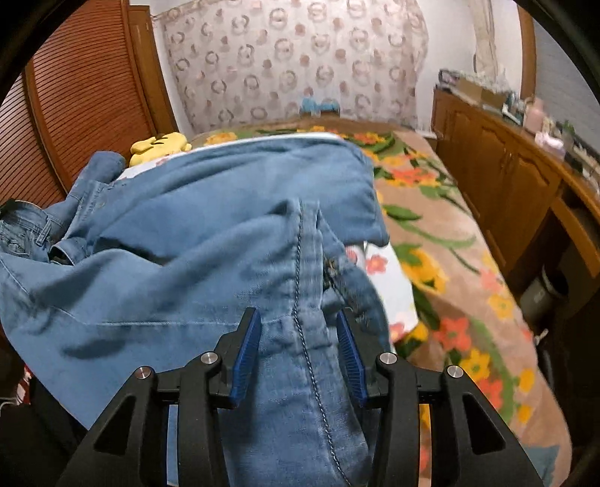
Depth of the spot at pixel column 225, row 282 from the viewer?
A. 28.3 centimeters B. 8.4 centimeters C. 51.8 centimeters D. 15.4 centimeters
D
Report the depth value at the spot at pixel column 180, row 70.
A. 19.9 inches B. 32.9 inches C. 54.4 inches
C
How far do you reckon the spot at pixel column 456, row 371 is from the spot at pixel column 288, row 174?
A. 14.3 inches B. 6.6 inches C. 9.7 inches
C
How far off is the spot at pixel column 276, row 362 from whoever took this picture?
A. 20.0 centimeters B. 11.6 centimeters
B
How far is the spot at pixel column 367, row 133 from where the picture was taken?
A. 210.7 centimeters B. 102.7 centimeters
B
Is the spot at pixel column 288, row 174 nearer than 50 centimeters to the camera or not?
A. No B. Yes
B
